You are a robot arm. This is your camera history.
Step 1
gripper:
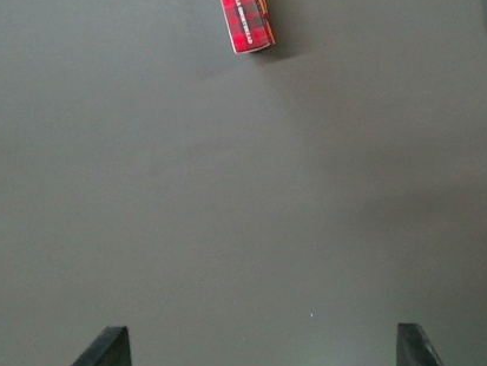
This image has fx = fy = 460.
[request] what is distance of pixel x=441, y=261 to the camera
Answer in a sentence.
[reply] I'd estimate 66.7 cm.
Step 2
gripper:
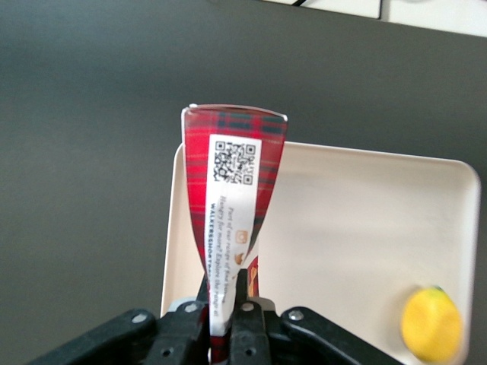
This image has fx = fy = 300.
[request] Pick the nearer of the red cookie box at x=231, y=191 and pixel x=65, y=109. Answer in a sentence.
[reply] The closer one is the red cookie box at x=231, y=191.
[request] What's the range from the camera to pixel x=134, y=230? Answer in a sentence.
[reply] Pixel x=134, y=230 sits about 33.9 cm away.
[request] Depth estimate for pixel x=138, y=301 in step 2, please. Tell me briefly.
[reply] Looks like 33.8 cm.
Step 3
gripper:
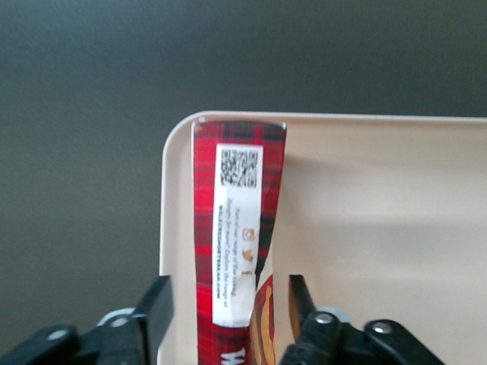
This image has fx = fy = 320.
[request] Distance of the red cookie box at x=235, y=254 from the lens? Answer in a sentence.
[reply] It's 12.5 cm away.
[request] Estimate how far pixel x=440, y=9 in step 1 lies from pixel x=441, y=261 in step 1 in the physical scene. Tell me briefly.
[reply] Somewhere around 36.1 cm.
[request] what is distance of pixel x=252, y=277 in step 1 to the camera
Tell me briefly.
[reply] Depth: 72.1 cm.
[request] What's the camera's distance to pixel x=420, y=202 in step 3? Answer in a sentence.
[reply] It's 23.3 cm away.
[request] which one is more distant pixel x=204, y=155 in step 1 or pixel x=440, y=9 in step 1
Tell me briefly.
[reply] pixel x=204, y=155 in step 1
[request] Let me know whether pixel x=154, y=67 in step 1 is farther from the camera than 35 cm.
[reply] yes
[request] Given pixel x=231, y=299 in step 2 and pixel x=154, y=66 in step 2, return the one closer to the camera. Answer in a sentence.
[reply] Pixel x=231, y=299 in step 2 is nearer.
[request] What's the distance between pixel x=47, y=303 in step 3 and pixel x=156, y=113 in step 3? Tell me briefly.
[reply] Roughly 16.6 cm in a straight line.
